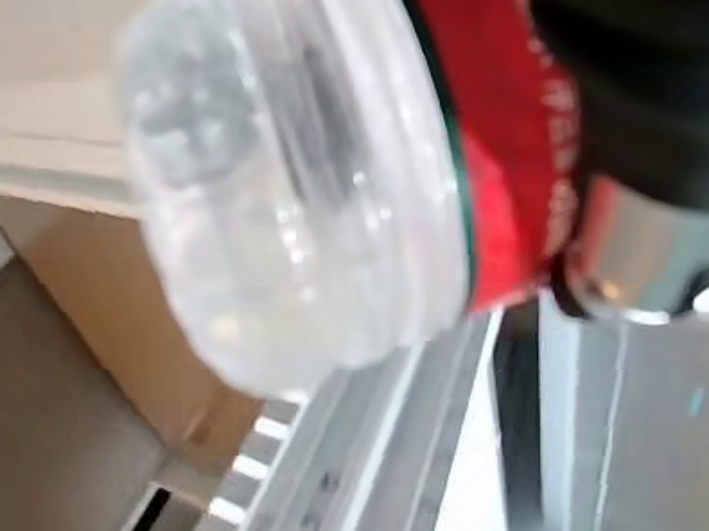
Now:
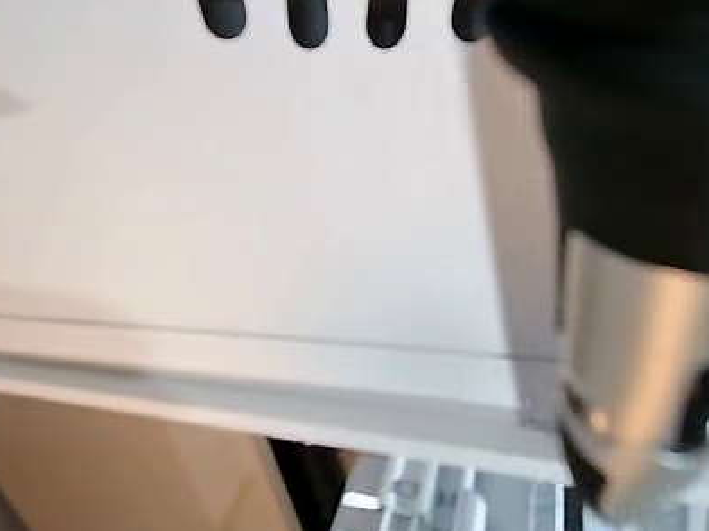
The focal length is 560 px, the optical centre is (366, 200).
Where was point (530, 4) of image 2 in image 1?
on the gripper
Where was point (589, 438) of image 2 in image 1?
on the gripper
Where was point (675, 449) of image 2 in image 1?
on the gripper
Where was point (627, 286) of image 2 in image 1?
on the gripper
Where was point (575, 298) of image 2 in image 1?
on the gripper
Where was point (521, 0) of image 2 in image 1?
on the gripper
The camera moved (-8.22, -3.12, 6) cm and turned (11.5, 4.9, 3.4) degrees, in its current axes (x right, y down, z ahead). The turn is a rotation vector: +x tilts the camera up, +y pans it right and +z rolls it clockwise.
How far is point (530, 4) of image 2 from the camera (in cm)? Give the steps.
In image 1: it moves with the camera, so can't triangulate
Depth ≈ 6.6 cm
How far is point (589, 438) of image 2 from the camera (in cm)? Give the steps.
In image 1: it moves with the camera, so can't triangulate
Depth ≈ 10.2 cm
